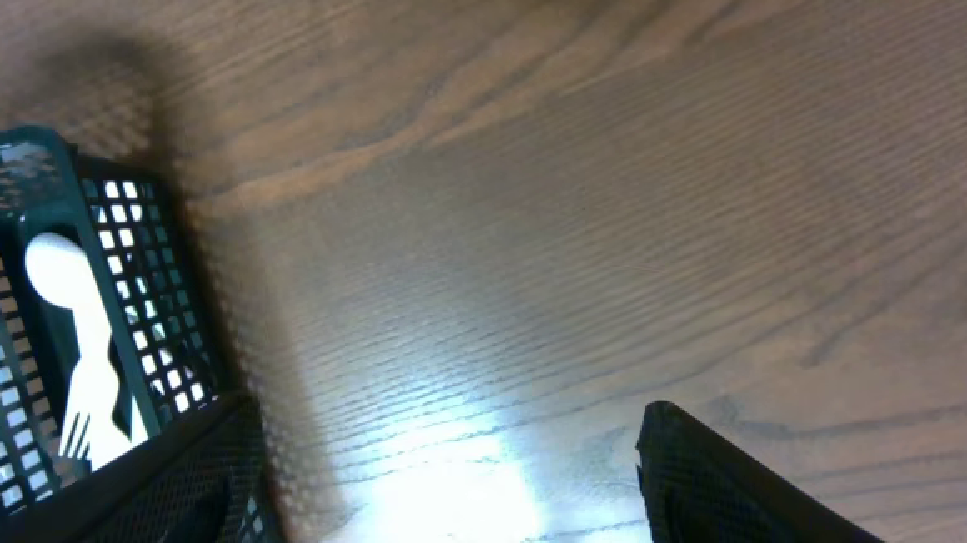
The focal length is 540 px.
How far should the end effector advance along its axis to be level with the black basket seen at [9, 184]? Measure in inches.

7.4in

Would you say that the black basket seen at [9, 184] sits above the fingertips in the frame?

yes

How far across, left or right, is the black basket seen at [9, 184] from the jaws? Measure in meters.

left: 0.225m

